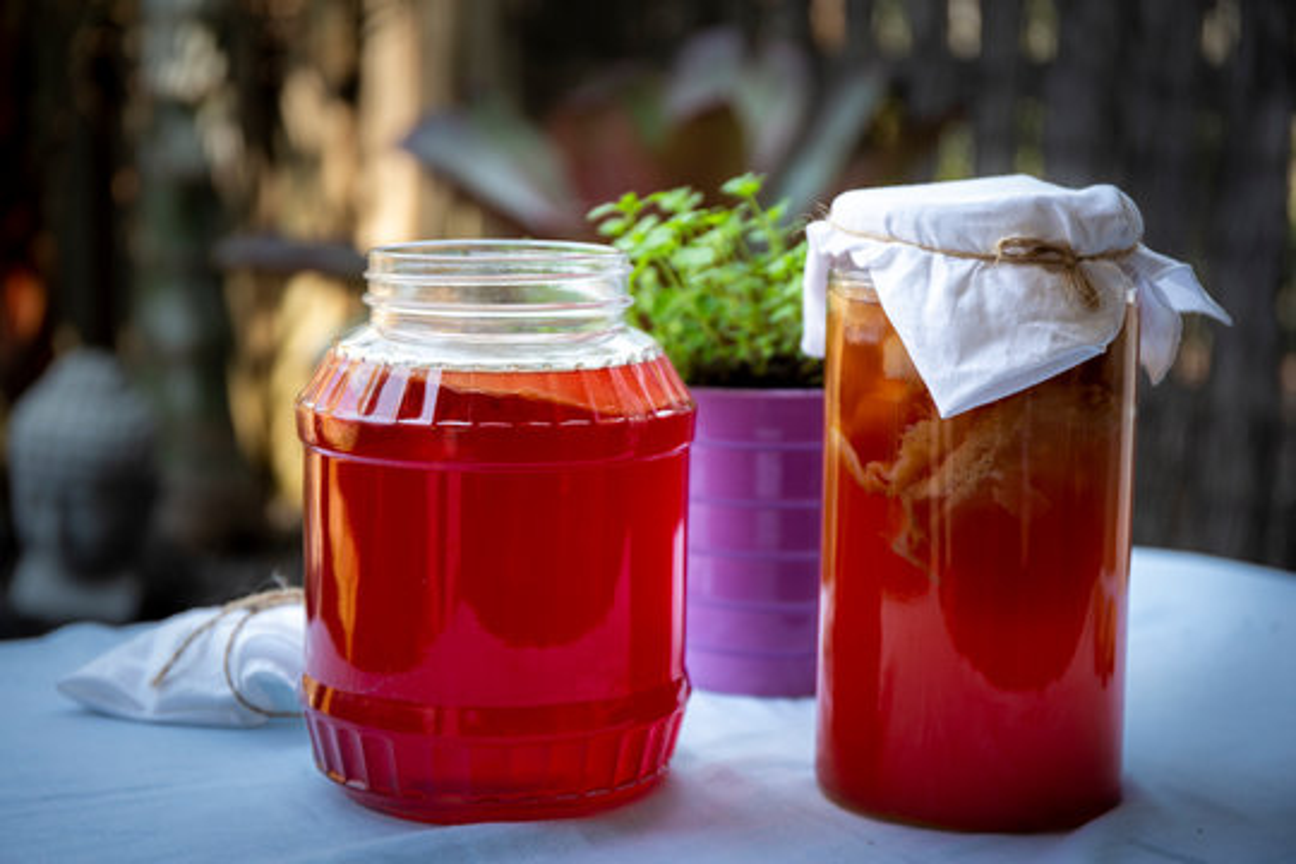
1. Depth ordering question: pixel (430, 366) in front of the purple ceramic pot at (754, 541) relative to the camera?
(1) Yes (2) No
1
2. Please tell me the depth of the open glass jar at (495, 538) as seen from the camera.
(1) 32.2 centimetres (2) 18.1 centimetres (3) 57.4 centimetres (4) 102.2 centimetres
4
3. Depth to the white cloth cover at (990, 296), please.
(1) 141.3 centimetres (2) 50.8 centimetres (3) 71.5 centimetres (4) 100.5 centimetres
4
4. Give me the depth of the twine tied around jar at (1023, 255).
(1) 100.5 centimetres (2) 59.0 centimetres
1
5. 140 centimetres — is the kombucha tea at (970, 589) closer than that to the camera?
(1) Yes (2) No
1
6. Pixel (654, 562) is how far from the camera?
(1) 106.4 centimetres (2) 59.6 centimetres
1
